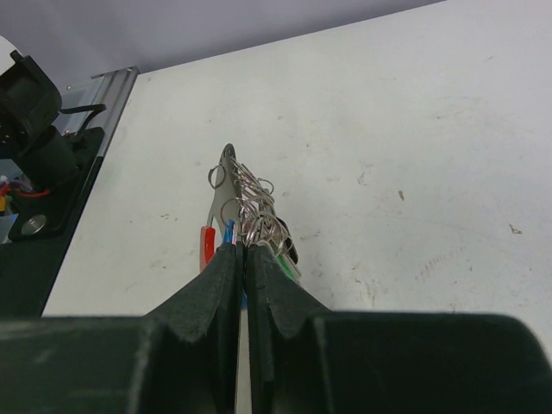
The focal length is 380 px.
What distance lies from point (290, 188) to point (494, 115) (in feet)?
0.75

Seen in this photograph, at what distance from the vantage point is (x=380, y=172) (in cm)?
37.9

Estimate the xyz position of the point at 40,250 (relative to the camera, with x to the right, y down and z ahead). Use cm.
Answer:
(-25.7, 4.8, 39.1)

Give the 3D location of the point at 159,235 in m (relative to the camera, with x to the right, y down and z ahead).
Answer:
(-0.118, 0.029, 0.375)

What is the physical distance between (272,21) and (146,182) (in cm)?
36.7

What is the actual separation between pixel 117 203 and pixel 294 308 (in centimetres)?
38.9

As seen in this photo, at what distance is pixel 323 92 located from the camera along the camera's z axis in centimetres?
49.7

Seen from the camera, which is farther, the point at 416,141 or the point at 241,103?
the point at 241,103

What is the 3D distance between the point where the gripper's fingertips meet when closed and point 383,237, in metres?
0.21

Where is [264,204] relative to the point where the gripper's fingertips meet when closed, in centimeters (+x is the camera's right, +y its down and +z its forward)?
(0.6, -1.9, 4.6)

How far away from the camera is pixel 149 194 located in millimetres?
422

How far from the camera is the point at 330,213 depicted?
0.35 m

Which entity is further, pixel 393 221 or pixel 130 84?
pixel 130 84

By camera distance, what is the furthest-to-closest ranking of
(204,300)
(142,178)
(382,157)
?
(142,178)
(382,157)
(204,300)

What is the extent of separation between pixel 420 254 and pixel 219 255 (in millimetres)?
228

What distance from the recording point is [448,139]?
0.39 metres

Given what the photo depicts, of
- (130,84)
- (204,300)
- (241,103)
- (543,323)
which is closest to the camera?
(204,300)

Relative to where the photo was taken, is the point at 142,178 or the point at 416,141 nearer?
the point at 416,141

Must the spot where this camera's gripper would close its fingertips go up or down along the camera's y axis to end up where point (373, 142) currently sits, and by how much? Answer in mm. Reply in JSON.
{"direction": "up", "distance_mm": 87}

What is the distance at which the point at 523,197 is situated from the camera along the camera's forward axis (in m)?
0.33

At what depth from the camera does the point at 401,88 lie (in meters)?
0.47

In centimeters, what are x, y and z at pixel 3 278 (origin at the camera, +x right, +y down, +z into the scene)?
(-28.5, 7.5, 37.2)

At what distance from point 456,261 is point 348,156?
6.13 inches

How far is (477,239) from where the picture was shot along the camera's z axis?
0.31 m

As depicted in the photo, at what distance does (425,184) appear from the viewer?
35.8cm

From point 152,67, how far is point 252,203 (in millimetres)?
580

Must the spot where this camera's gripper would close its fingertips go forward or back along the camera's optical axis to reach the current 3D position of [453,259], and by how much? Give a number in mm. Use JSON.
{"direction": "forward", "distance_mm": 153}
